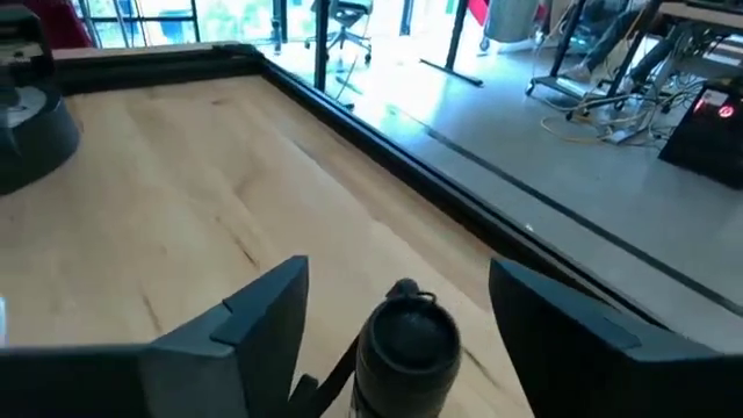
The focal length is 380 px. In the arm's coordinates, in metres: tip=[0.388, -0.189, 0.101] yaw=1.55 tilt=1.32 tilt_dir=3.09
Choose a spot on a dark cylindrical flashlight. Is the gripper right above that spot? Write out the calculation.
Dark cylindrical flashlight: pixel (405, 347)
Going straight down, the gripper lands at: (404, 286)
Error right in the picture ≈ -0.001 m
Error up in the picture ≈ -0.019 m
Picture right, in the arm's axes = (cos(yaw), sin(yaw)) = (cos(1.55), sin(1.55)) = (0.021, 1.000)
Picture up, in the arm's axes = (-sin(yaw), cos(yaw)) = (-1.000, 0.021)
Move = error right * picture right + error up * picture up = -0.001 * (0.021, 1.000) + (-0.019) * (-1.000, 0.021) = (0.019, -0.001) m
New position = tip + move = (0.388, -0.189) + (0.019, -0.001) = (0.407, -0.190) m
Length of the move = sqrt(0.019^2 + (-0.001)^2) = 0.019 m
Lined up (within 0.02 m)? 0.019 < 0.02, so yes
